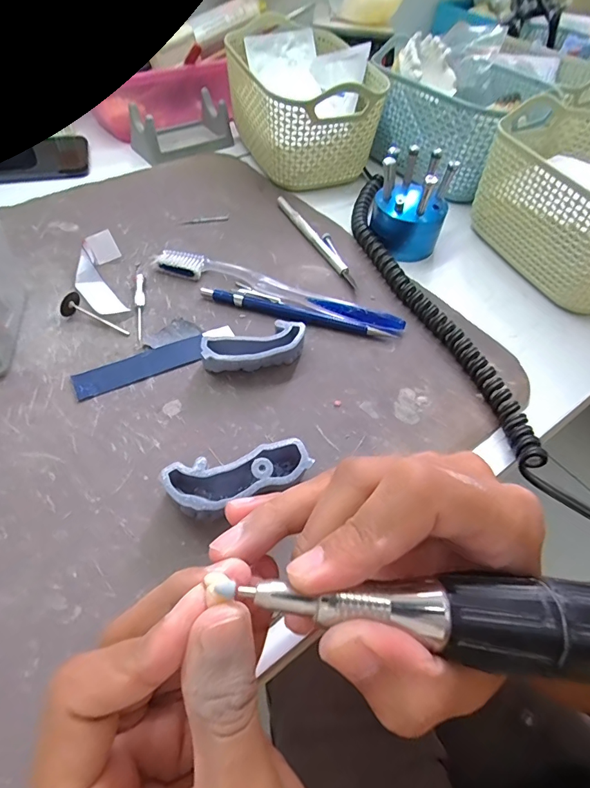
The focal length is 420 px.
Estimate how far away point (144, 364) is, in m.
0.26
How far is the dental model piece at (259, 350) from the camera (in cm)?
26.4
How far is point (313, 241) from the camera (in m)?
0.35
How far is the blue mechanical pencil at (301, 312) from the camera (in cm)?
29.8
